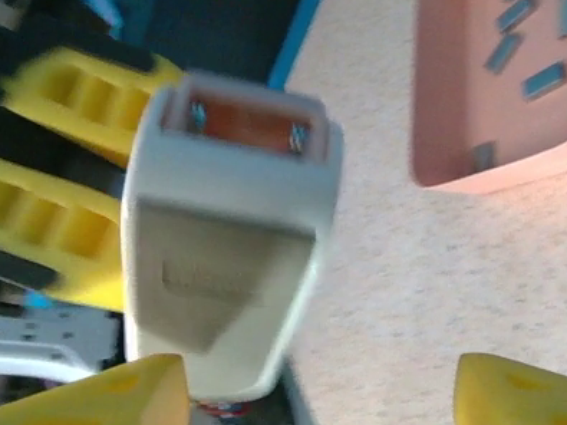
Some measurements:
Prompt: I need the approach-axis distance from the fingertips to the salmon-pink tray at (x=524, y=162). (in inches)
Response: ~7.4 inches

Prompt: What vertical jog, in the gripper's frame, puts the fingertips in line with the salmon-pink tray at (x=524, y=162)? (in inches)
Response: 1.9 inches down

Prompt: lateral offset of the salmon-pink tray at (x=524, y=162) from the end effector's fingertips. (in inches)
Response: 4.1 inches to the right

